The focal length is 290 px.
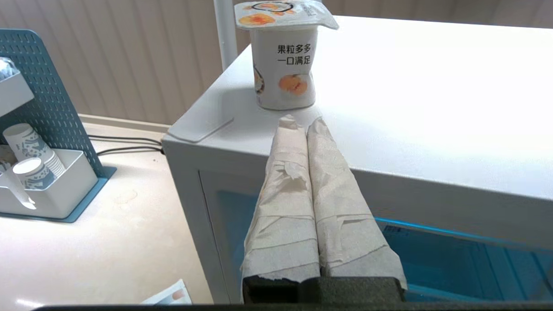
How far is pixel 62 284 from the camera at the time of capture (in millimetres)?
590

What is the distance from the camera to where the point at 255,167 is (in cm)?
18.1

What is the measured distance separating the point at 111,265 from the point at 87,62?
2.124 feet

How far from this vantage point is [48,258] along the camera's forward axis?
2.088 feet

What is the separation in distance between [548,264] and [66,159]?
3.025ft

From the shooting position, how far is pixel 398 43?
311 millimetres

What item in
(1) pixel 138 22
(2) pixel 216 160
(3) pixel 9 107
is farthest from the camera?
(1) pixel 138 22

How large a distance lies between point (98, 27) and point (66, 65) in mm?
219

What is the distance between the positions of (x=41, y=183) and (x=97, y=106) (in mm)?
436

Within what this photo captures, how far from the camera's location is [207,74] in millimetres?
843

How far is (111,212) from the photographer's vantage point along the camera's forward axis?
73.4 centimetres

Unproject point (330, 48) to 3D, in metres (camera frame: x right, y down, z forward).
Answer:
(0.055, -0.111, 0.302)

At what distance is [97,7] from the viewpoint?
2.593 feet

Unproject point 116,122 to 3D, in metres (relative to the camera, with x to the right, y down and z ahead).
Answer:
(-0.554, -0.113, 1.019)

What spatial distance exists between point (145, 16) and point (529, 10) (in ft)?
2.829

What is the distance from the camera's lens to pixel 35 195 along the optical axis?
684mm

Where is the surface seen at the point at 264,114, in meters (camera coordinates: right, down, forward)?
(-0.008, -0.029, 0.208)

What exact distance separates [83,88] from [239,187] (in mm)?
1044

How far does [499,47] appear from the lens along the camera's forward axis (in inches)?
11.80

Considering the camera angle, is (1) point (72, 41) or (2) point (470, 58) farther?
(1) point (72, 41)

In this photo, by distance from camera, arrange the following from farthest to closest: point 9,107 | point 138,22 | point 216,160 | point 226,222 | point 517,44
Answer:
point 138,22 → point 9,107 → point 517,44 → point 226,222 → point 216,160

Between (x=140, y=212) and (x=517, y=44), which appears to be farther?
(x=140, y=212)
